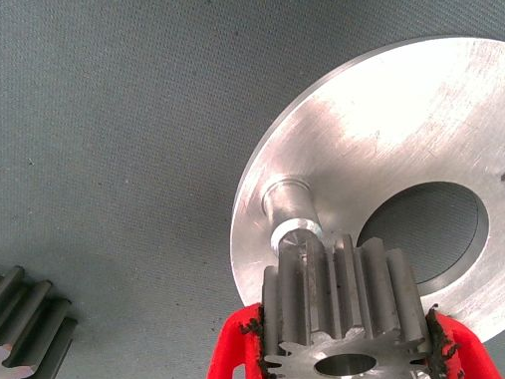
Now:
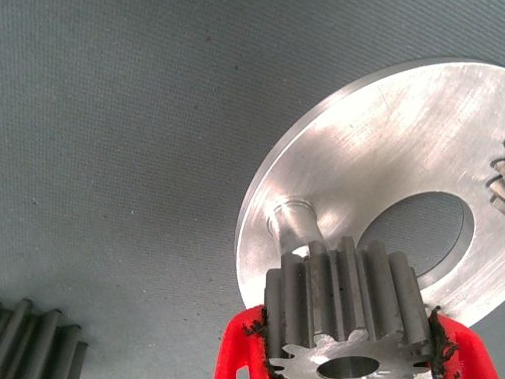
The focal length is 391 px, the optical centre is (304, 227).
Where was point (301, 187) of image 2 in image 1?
[299, 165]
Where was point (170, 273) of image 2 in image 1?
[164, 252]
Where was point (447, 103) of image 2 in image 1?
[457, 82]
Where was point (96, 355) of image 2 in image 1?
[85, 335]
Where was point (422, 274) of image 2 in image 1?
[433, 278]
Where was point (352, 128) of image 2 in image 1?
[353, 104]
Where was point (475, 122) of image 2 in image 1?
[489, 105]
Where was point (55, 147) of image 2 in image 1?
[53, 105]
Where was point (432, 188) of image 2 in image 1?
[441, 177]
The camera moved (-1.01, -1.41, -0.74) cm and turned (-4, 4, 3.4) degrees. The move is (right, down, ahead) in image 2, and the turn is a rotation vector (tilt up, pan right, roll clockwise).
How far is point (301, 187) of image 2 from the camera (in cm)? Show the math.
Match in image 1: (299, 165)
Lens distortion: small
Corrected for the turn = (299, 165) rotated by (4, -4, -3.4) degrees = (267, 138)
Shift in y = 138 - 187 = -49 px
Pixels from centre = 138 - 227 = -89 px
Depth = (focal length * move down - pixels from centre * move ahead) / shift = (391 * (-1.41) - (-89) * (-0.74)) / (-49) = (-551.31 - 65.86) / (-49) = -617.17 / (-49) = 12.6 cm
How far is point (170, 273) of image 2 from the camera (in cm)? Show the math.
Match in image 1: (164, 252)
Lens distortion: small
Corrected for the turn = (164, 252) rotated by (4, -4, -3.4) degrees = (134, 234)
Shift in y = 234 - 273 = -39 px
Pixels from centre = 234 - 227 = 7 px
Depth = (focal length * move down - pixels from centre * move ahead) / shift = (391 * (-1.41) - 7 * (-0.74)) / (-39) = (-551.31 - (-5.18)) / (-39) = -546.13 / (-39) = 14.0 cm
